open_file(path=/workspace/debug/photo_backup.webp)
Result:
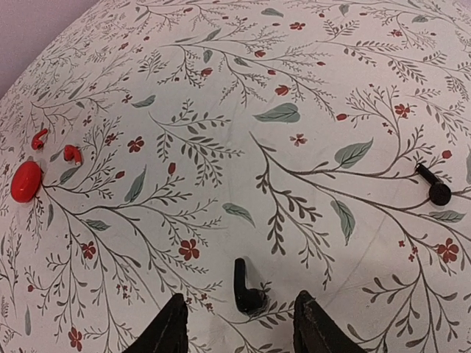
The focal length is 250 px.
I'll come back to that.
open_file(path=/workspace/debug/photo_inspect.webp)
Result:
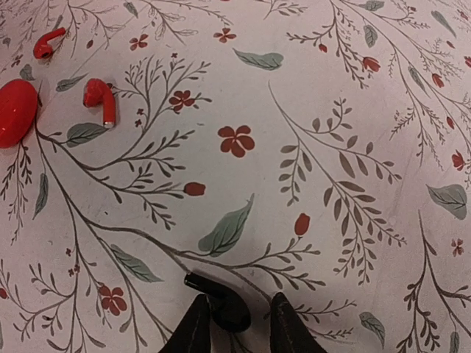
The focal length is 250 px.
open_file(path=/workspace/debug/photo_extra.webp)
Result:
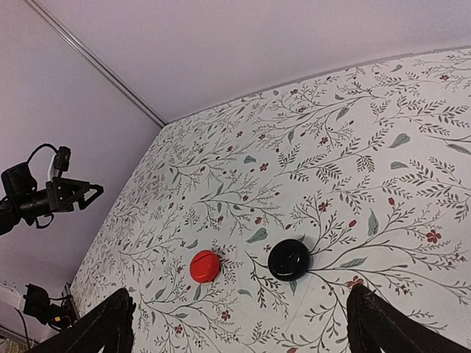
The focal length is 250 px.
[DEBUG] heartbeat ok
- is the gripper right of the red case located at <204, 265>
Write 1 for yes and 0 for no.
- 1
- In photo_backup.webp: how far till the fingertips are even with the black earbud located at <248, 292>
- That'd be 23 mm.
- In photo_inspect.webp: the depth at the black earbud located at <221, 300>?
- Somewhere near 96 mm.
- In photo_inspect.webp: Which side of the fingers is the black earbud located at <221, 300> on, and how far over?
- Something like 8 mm left.
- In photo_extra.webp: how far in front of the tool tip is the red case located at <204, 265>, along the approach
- 184 mm along the approach axis.
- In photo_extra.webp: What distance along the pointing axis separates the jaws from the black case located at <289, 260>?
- Roughly 132 mm ahead of the tips.
